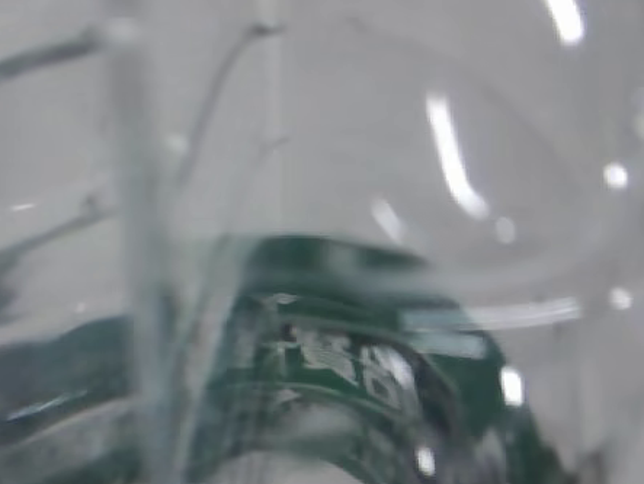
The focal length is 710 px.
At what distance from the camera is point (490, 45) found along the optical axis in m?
0.34

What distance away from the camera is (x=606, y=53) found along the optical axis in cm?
34.0

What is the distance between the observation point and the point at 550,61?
33.8 cm

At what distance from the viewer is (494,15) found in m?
0.34

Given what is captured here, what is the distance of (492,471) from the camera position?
0.290 ft

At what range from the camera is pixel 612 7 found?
340 millimetres
